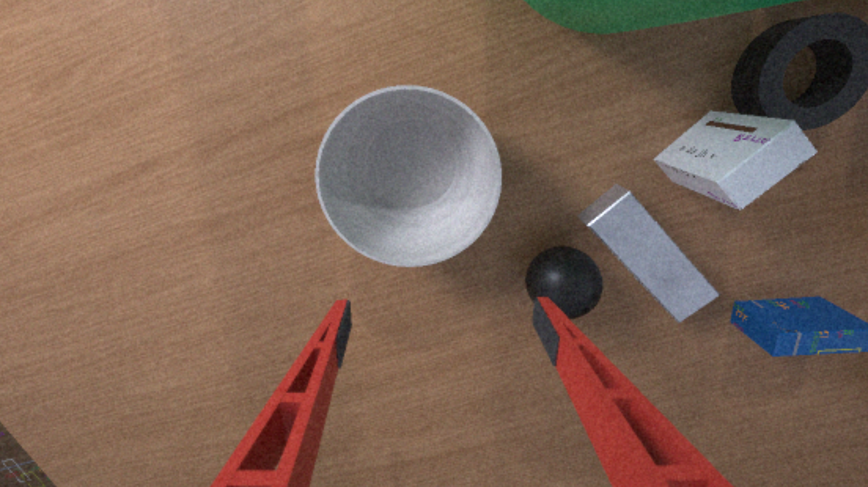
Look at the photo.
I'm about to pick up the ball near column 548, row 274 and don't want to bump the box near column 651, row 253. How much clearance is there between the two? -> 11 mm.
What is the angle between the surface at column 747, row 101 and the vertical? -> 0°.
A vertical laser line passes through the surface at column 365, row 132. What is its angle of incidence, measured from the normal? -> 51°.
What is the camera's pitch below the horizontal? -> 67°.
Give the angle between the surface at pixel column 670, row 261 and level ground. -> 0°.
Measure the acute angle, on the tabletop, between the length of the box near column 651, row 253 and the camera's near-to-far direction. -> 42°.
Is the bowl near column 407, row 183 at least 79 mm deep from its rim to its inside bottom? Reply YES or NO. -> NO.
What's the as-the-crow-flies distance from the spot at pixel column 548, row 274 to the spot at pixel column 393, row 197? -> 98 mm.
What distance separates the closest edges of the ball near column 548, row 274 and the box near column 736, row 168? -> 64 mm.
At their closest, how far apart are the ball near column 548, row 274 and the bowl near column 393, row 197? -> 49 mm.
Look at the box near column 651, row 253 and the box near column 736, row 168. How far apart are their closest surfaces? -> 23 mm.
